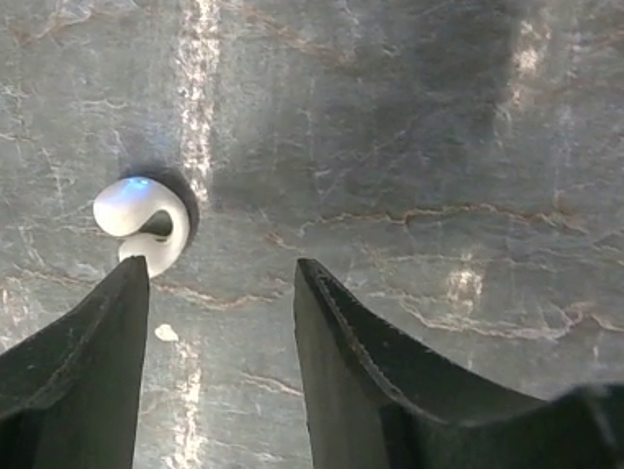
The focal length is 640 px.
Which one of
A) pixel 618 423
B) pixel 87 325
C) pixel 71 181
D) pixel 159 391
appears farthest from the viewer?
pixel 159 391

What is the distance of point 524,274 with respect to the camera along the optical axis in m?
0.160

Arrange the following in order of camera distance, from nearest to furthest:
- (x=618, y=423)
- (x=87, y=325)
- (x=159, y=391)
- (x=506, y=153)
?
1. (x=618, y=423)
2. (x=87, y=325)
3. (x=506, y=153)
4. (x=159, y=391)

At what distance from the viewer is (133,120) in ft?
0.528

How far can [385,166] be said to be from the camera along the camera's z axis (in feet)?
0.507

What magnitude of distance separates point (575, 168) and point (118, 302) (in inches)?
3.99

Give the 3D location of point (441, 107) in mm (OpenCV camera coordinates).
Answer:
(29, -29, 146)

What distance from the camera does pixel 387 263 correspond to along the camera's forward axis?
0.545ft

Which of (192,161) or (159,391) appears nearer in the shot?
(192,161)

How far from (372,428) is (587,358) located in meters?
0.112

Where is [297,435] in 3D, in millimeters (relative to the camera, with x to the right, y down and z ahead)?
(-5, 60, 198)

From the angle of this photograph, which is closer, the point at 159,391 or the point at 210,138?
the point at 210,138

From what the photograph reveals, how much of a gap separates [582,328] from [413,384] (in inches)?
3.84

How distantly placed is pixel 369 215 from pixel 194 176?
0.046 meters

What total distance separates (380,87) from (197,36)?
45mm

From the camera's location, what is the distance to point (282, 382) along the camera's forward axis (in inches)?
7.50

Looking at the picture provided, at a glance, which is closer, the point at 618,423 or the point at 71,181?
the point at 618,423

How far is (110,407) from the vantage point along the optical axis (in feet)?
0.323

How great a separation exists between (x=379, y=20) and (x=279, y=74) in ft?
0.085

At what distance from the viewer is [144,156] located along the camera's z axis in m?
0.165

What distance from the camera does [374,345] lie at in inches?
3.81

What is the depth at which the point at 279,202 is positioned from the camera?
164mm

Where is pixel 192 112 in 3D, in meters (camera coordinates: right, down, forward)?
(-0.030, -0.031, 0.157)
